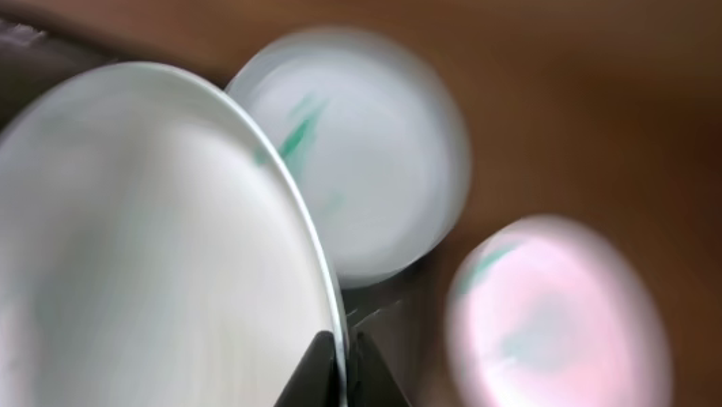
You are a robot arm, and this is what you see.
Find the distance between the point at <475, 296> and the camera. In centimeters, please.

Around 34.7 centimeters

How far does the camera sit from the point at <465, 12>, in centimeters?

Around 49.3 centimeters

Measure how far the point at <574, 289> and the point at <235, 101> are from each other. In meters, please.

Around 0.321 meters

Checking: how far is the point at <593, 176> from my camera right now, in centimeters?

Around 46.4 centimeters

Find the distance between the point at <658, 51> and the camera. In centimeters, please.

Around 56.7 centimeters

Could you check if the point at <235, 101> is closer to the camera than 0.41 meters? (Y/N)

Y

